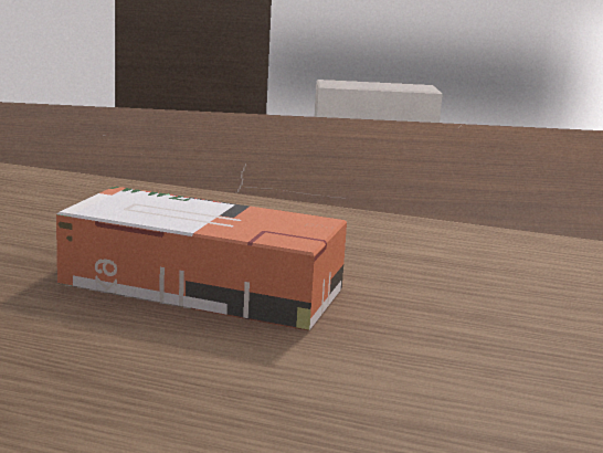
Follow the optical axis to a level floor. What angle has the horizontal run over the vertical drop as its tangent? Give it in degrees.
72°.
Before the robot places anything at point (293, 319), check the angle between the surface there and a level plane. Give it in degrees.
89°.
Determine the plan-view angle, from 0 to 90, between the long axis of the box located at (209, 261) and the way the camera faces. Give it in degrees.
73°.
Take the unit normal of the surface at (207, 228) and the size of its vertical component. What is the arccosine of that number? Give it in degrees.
0°.
